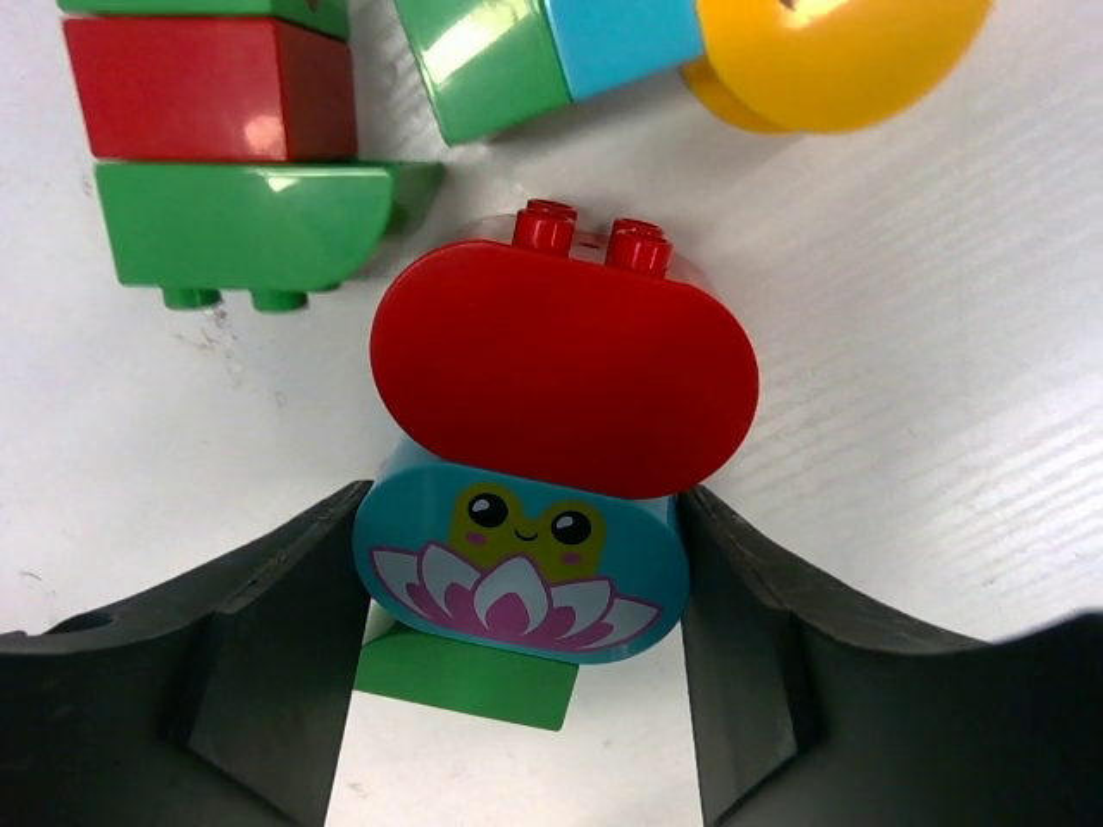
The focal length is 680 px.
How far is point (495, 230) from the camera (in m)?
0.110
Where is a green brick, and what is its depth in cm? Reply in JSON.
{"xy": [488, 59], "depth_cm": 9.0}
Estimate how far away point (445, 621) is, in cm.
12.8
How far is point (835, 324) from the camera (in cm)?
13.2
